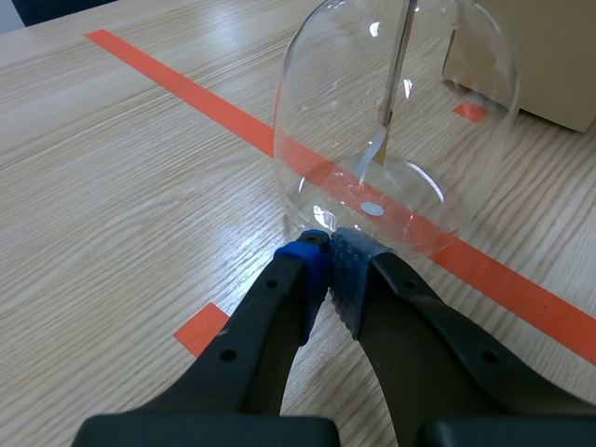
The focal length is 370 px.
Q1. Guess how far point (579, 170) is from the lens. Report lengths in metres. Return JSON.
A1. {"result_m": 0.201}

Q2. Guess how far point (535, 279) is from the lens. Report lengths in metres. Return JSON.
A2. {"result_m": 0.157}

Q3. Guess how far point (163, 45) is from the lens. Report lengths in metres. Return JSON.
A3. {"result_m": 0.316}

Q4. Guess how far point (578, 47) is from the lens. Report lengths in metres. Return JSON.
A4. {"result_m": 0.198}

